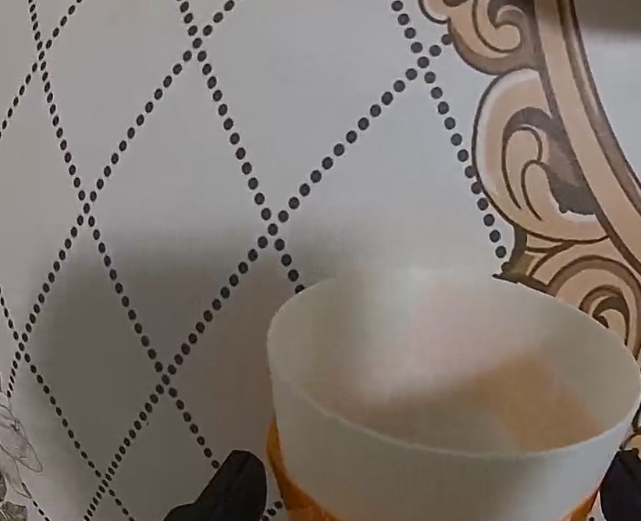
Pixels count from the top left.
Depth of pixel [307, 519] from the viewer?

85 mm

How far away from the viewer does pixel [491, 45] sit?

121 mm

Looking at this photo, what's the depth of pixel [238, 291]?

145 mm

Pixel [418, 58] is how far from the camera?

126 mm

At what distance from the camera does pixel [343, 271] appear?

139 mm

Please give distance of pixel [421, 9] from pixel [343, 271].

80 mm

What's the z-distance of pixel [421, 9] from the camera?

123 mm

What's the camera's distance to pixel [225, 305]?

147 mm

